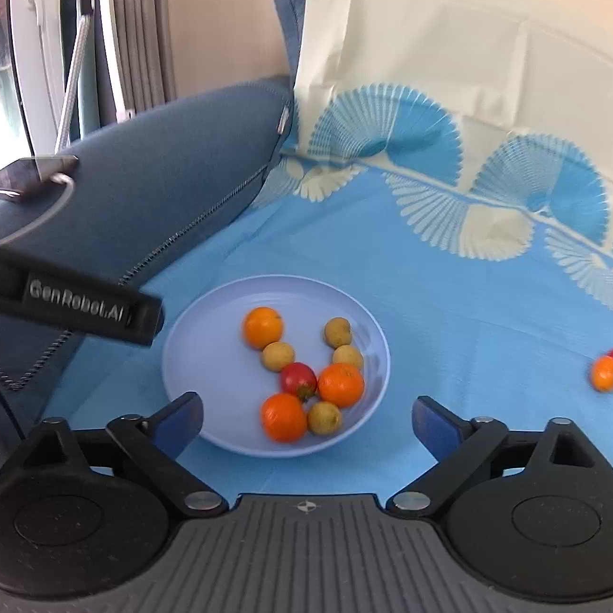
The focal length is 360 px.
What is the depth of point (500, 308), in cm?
37.5
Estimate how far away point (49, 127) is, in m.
0.716
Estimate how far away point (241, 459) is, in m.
0.247
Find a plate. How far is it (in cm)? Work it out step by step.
Pixel: (366, 338)
Endpoints: (161, 362), (389, 370)
Apparent span = √((389 − 161)² + (370 − 362)²) = 228 px
True span ≈ 19.0 cm
Distance from the camera = focal length × true span ÷ apparent span = 360 × 19.0 ÷ 228 = 30.0 cm
